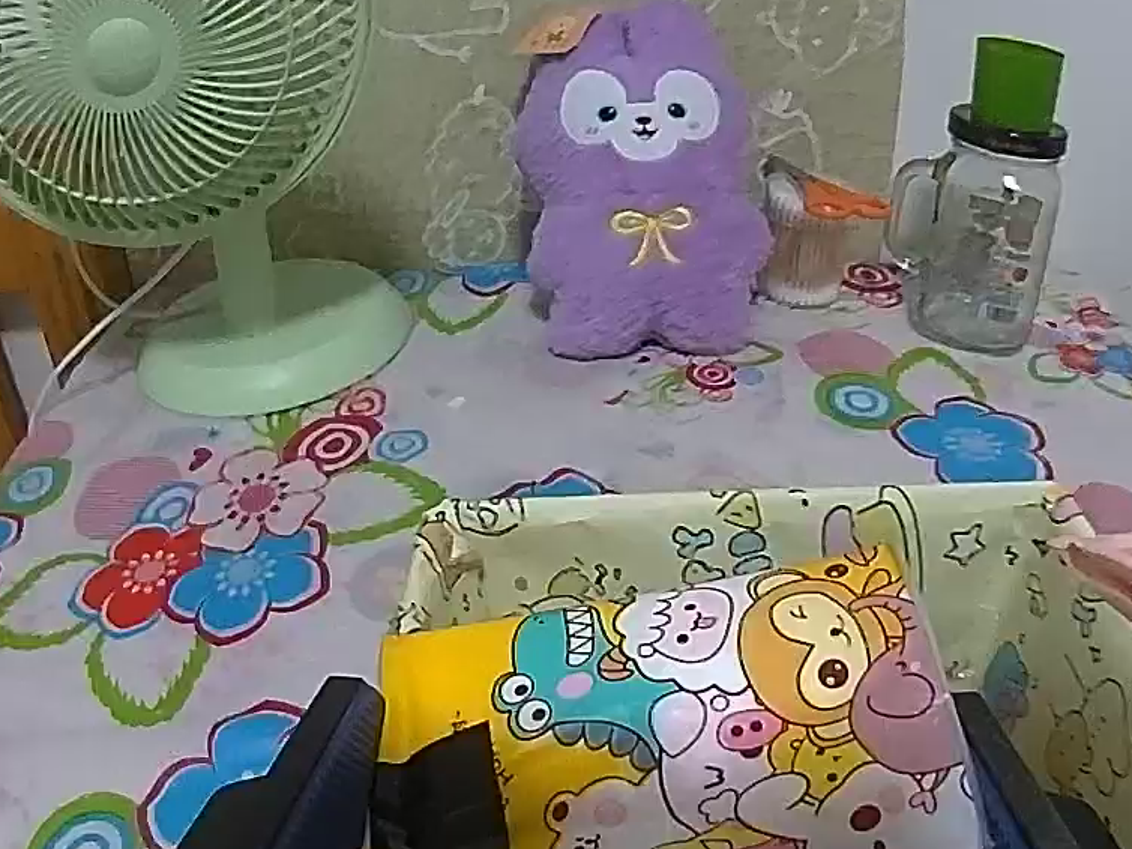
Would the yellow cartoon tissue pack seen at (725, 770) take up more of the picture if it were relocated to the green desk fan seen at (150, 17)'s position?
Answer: no
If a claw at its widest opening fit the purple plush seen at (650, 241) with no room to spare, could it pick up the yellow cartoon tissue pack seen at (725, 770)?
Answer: yes
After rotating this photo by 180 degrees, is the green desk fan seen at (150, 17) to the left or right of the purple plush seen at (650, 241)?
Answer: right
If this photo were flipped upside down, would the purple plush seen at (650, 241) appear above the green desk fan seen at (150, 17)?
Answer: yes
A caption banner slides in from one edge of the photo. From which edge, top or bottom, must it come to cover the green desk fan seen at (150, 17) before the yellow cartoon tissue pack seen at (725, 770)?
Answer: top
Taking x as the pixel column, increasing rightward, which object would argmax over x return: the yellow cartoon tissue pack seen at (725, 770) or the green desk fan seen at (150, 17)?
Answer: the yellow cartoon tissue pack
